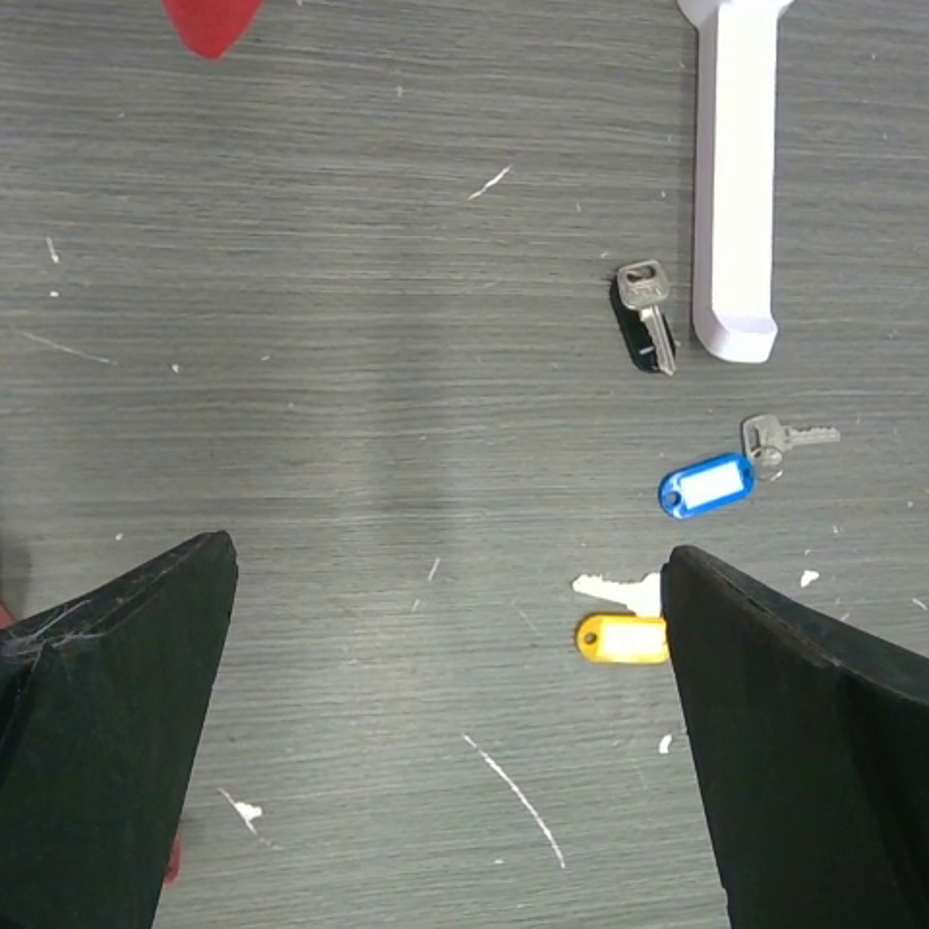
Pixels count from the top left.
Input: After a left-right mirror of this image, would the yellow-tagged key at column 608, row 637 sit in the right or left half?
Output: left
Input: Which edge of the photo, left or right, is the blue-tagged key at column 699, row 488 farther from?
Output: left
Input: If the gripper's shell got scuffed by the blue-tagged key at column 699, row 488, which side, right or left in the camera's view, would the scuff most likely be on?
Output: right
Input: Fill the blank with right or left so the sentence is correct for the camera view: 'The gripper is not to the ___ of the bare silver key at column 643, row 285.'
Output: right
